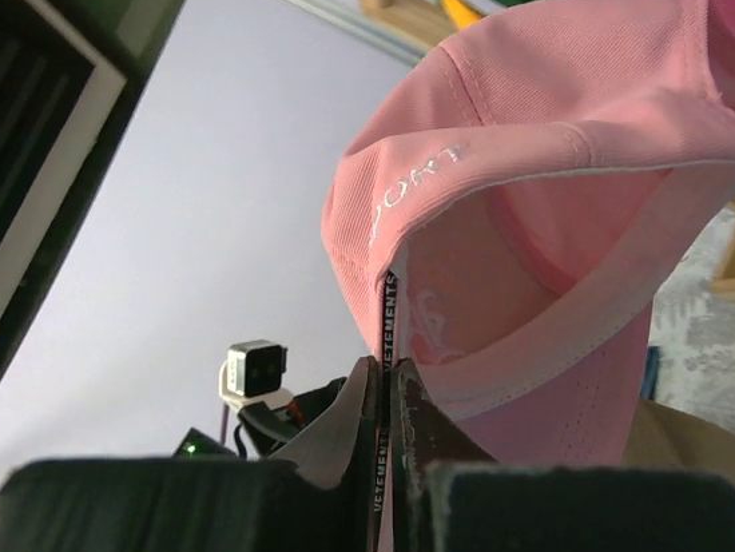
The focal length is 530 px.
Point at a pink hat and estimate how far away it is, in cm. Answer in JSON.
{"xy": [647, 135], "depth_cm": 15.8}
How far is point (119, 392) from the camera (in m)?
0.890
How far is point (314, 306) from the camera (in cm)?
89.9
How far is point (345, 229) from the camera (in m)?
0.164
